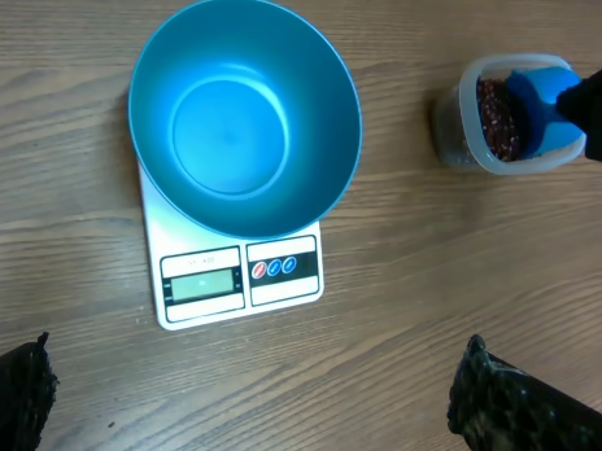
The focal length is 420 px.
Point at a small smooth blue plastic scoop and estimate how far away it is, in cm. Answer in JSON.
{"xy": [536, 86], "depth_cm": 39.6}
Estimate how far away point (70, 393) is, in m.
0.33
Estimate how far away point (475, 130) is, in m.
0.40
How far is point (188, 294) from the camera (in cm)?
34.6
